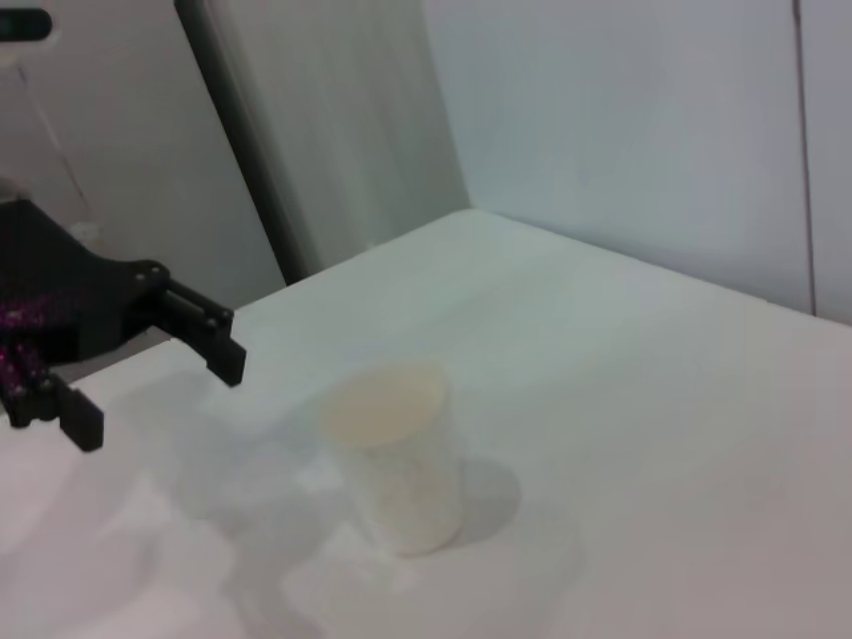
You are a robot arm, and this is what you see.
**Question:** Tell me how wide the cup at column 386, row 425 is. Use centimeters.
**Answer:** I'd put it at 5.9 cm.

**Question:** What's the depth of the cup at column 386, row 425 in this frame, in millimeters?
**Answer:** About 432 mm from the camera.

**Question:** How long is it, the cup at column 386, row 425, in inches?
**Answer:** Around 4.0 in, longest side.

